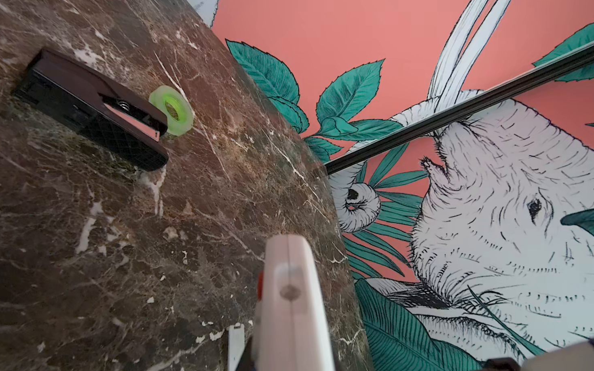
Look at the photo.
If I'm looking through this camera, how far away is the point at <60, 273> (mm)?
163 mm
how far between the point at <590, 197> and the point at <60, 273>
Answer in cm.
95.7 cm
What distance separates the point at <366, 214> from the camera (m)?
0.887 m
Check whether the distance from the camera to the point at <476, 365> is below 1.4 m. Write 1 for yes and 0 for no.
1
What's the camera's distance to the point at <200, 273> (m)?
0.266 m
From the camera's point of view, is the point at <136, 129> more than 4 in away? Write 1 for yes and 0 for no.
1
